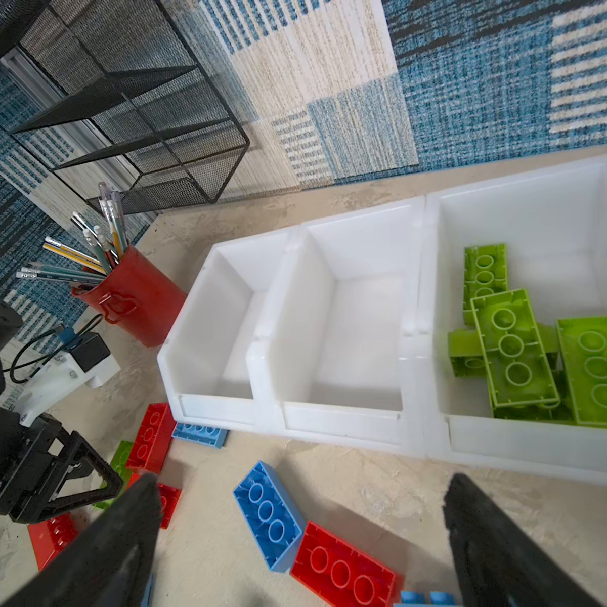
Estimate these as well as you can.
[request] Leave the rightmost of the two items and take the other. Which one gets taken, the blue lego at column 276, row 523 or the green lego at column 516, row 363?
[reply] The blue lego.
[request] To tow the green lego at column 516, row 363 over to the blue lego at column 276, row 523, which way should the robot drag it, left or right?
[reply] Left.
